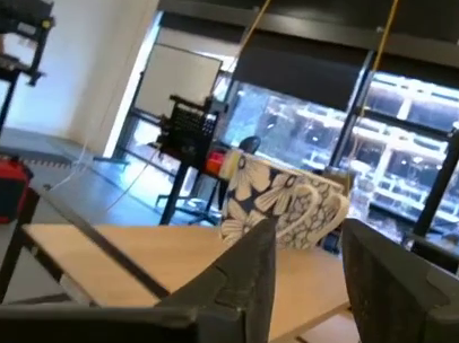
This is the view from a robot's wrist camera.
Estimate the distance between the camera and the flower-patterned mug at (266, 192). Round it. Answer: Its depth is about 42 centimetres.
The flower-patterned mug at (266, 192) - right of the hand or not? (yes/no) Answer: no
